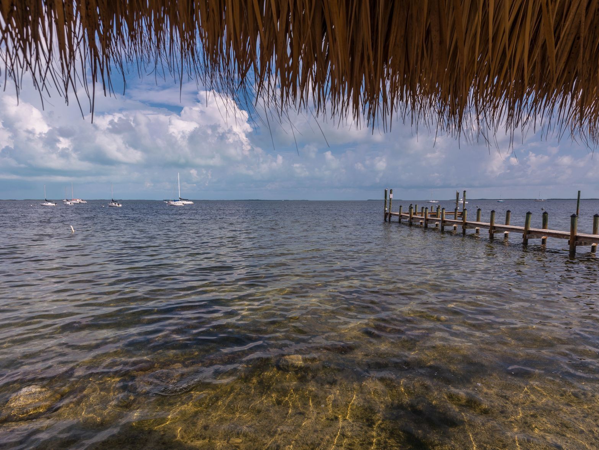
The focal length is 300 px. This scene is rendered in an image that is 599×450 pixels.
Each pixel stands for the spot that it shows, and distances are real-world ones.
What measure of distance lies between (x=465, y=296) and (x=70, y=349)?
847 cm

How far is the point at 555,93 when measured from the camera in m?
2.49

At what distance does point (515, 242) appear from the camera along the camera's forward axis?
1832cm

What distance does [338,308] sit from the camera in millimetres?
6765

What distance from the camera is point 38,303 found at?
7.15 meters

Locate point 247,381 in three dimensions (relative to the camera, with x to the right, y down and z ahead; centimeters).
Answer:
(-70, 214, 411)

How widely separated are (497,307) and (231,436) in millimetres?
6429

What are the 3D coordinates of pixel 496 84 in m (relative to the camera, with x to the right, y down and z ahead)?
(1.60, -1.14, 2.38)

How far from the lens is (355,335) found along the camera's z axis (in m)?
5.40

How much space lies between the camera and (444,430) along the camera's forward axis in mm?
3196

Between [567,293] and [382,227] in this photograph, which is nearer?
[567,293]

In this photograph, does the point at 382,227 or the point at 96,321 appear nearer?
the point at 96,321

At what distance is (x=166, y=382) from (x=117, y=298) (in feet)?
14.4

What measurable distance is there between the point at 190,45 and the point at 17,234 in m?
27.6

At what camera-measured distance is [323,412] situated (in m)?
3.53

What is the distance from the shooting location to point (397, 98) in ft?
8.01

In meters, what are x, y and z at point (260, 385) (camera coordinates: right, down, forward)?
(-0.52, 2.16, 4.03)

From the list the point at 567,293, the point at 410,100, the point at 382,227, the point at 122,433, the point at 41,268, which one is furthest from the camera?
the point at 382,227

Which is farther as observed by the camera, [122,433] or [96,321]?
[96,321]

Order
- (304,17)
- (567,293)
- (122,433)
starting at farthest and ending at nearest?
(567,293), (122,433), (304,17)

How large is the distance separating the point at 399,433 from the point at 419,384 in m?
0.93

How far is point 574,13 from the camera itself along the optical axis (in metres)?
1.64

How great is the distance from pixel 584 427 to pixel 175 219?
143ft
